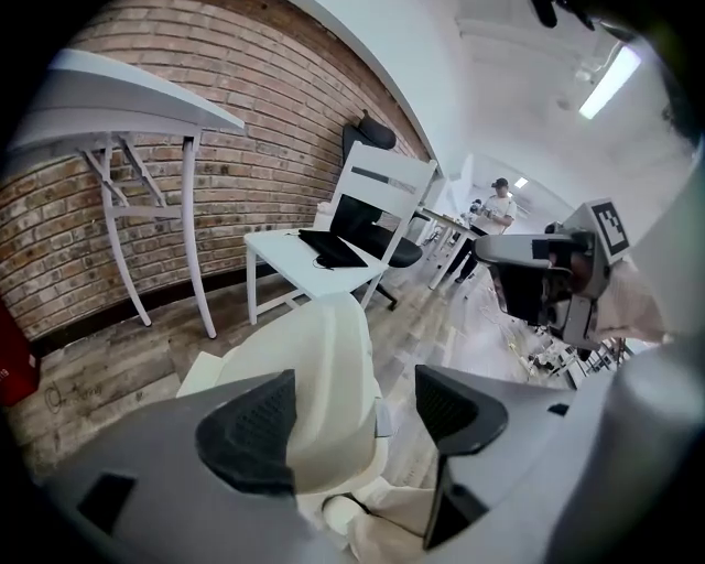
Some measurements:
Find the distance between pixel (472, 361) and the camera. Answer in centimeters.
97.3
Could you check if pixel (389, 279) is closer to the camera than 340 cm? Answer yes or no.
Yes.
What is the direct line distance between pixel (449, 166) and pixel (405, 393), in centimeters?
308.9
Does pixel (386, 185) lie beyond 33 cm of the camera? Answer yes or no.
Yes.
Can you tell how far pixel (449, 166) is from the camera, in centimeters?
211.9
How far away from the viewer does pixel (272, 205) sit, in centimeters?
77.2
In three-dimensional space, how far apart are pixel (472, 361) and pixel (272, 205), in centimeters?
160.1
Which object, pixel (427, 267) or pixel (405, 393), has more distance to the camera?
pixel (427, 267)
